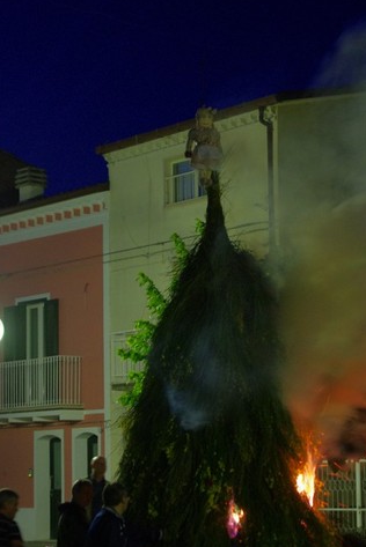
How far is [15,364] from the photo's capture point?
2819cm

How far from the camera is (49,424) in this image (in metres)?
27.8

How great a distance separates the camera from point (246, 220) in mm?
23079

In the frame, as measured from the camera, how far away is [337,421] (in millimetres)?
12981

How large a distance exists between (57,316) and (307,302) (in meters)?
16.5

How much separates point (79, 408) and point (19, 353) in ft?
9.32

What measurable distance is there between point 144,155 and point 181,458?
1760 centimetres

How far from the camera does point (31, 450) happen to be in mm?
28120

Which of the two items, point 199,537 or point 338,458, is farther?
point 338,458

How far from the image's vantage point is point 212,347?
8917 millimetres

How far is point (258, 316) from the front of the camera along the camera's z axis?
9117mm

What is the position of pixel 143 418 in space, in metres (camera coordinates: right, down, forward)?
(-0.33, 1.19, 9.14)

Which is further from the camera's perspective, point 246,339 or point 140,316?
point 140,316

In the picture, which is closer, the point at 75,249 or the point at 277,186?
the point at 277,186

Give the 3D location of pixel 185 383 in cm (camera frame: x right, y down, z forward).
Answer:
(2, 88, 893)

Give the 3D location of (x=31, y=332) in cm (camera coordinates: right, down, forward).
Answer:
(-385, 151, 2853)

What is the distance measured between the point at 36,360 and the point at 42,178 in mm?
6263

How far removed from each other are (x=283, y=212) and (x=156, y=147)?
4.50m

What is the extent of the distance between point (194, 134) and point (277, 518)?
10.6 feet

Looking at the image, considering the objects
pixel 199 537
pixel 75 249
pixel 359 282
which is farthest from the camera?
pixel 75 249

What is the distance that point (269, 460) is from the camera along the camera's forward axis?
8708 mm

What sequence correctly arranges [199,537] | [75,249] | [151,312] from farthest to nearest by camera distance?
[75,249], [151,312], [199,537]

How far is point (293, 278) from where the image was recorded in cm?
1179
